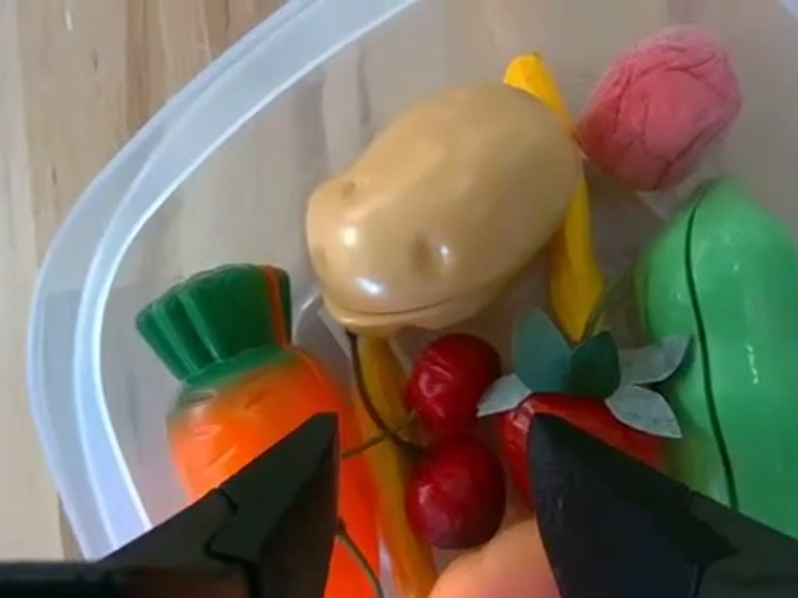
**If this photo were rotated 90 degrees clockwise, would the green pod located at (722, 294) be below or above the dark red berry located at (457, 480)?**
Below

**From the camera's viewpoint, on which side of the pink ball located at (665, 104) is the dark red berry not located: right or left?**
Right

